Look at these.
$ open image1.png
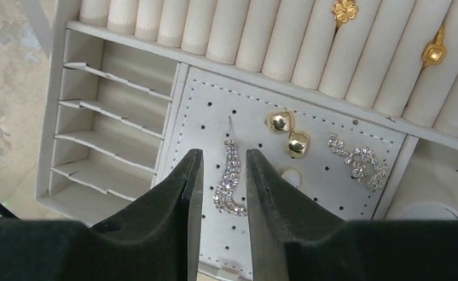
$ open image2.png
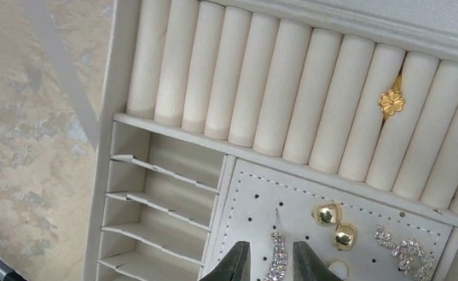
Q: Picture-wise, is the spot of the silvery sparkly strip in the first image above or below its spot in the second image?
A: Above
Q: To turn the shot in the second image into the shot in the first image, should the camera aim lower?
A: Yes
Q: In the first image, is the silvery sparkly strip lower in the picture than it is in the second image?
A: No
